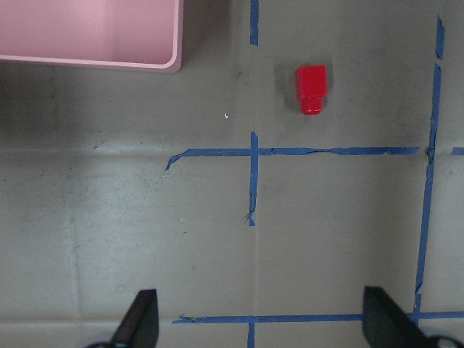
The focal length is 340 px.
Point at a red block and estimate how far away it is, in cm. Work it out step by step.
Location: (312, 77)
Edges: (310, 66), (313, 114)
Apparent size = sqrt((313 - 310)^2 + (114 - 66)^2) = 48 px
Real size ≈ 5.9 cm
Depth = focal length * real size / apparent size = 340 * 5.9 / 48 = 41.8 cm
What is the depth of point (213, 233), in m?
0.463
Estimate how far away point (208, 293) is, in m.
0.477
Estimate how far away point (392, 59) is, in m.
0.434
